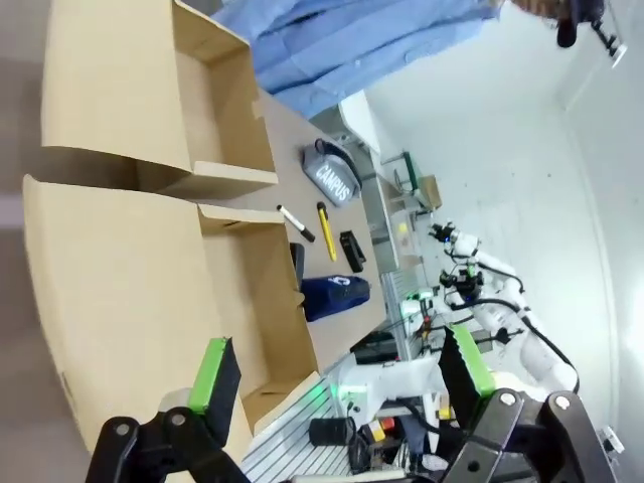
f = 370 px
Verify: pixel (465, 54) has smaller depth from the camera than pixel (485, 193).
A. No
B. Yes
B
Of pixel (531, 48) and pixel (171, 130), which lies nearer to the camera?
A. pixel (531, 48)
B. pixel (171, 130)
B
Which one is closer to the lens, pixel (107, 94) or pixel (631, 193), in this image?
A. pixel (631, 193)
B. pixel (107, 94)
B
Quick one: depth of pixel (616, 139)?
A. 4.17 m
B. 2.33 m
B
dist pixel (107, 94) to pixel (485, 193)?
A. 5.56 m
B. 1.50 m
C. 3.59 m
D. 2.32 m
C
